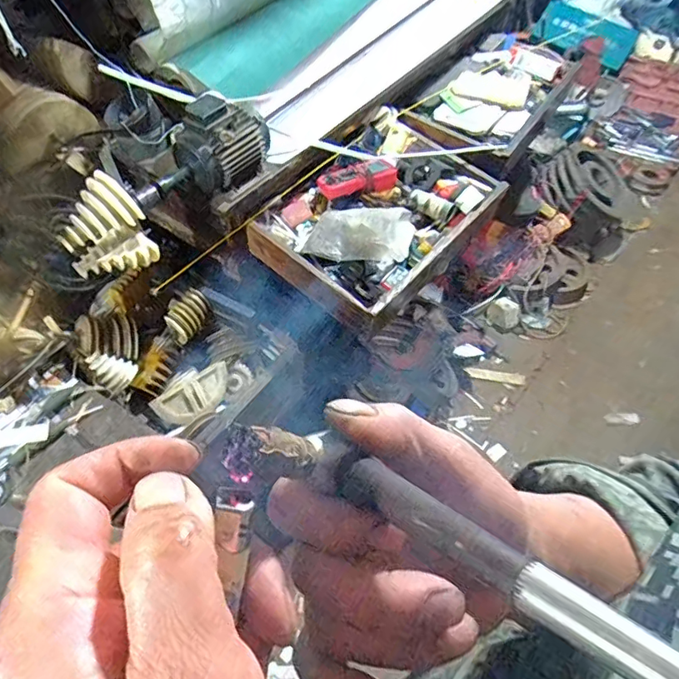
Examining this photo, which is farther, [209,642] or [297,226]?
[297,226]

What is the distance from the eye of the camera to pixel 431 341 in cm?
159.8

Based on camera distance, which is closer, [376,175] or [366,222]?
[366,222]

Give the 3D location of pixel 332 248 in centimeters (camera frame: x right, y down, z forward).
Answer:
(-1.5, -19.4, 105.2)

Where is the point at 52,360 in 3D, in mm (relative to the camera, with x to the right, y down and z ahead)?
(-603, 43, 1022)

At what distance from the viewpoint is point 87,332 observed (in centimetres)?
104.0

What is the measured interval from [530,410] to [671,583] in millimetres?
1524

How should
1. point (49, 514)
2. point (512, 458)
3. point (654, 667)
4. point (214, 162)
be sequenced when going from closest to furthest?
point (654, 667)
point (49, 514)
point (214, 162)
point (512, 458)

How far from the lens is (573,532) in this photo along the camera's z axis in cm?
27.2

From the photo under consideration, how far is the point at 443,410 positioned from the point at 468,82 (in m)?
0.990

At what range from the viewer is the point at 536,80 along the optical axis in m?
1.530

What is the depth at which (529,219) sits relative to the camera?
1.841m

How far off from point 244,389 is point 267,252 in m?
0.311

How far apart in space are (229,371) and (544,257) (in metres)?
1.368

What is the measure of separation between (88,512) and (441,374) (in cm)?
151.3

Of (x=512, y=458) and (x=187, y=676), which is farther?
(x=512, y=458)

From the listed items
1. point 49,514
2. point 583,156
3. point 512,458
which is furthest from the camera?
point 583,156

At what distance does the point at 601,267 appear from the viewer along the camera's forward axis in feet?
7.014

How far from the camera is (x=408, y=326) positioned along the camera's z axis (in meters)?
1.522

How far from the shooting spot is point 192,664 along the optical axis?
0.119 metres

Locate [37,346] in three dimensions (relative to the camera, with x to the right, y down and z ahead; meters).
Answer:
(-0.628, 0.015, 1.004)

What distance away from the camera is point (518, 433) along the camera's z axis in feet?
5.486

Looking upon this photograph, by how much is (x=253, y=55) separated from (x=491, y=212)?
0.962 metres
